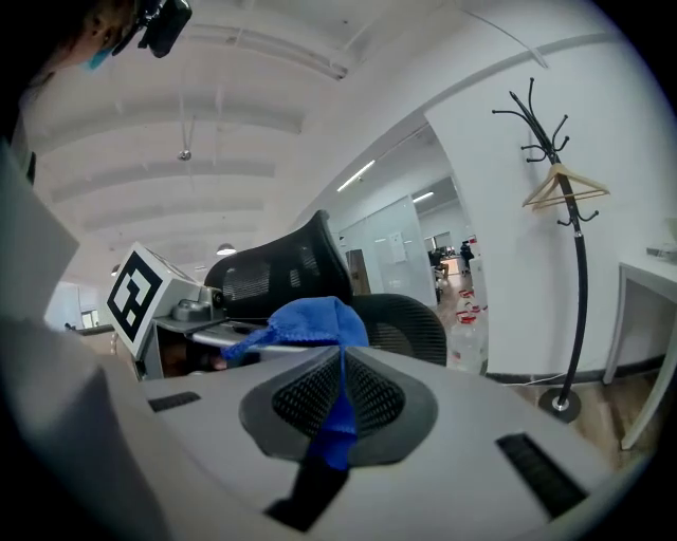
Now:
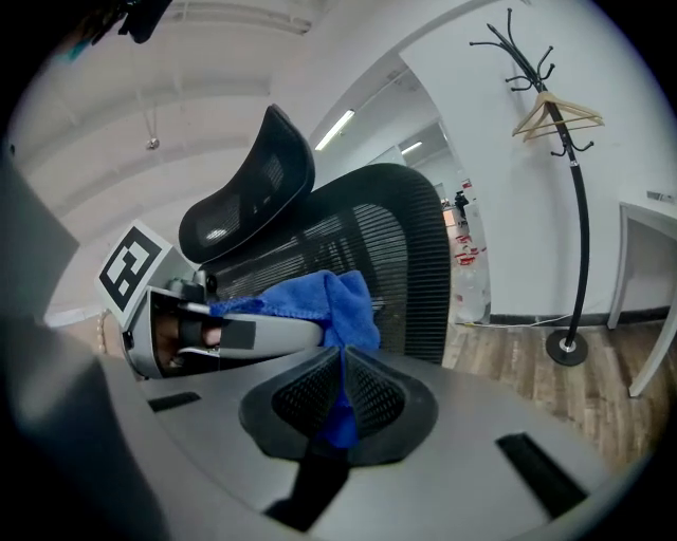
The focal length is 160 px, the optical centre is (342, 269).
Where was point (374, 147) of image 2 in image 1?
[389, 194]
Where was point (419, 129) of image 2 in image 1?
[432, 182]
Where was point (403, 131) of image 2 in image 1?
[417, 182]
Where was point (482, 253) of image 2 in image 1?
[483, 311]
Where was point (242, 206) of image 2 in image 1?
[272, 276]
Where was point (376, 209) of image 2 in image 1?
[394, 328]
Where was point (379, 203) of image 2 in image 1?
[398, 325]
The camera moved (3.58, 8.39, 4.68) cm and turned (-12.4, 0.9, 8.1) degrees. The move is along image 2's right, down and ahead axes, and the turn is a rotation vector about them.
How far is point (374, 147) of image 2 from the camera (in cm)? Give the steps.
In image 1: (389, 194)
Lens distortion: too large to triangulate
Depth ~ 284.2 cm
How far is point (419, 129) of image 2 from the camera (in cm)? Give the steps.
In image 1: (432, 182)
Lens distortion: too large to triangulate
Depth ~ 212.7 cm
